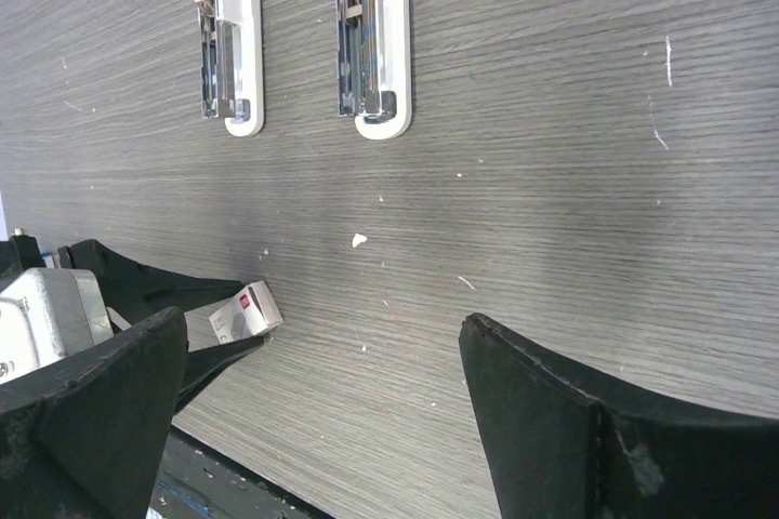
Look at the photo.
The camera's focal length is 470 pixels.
**Question:** remaining end effector advance to the small white box at column 247, row 318? Measure in cm. Roughly is fine.
**Answer:** 9 centimetres.

**Question:** Is the small white box at column 247, row 318 sitting left or right of the fingertips?
**Answer:** Left.

